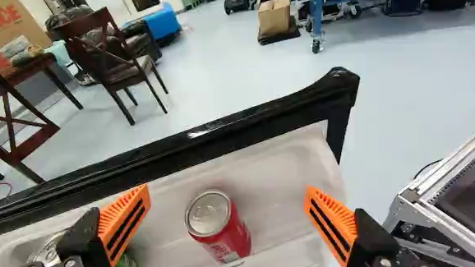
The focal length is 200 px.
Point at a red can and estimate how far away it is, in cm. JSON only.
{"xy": [214, 222], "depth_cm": 20.1}
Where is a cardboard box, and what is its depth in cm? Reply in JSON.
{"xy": [274, 11], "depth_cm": 250.9}
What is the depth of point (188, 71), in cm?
257.4
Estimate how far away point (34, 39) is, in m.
1.781
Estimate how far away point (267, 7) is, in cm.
262.0
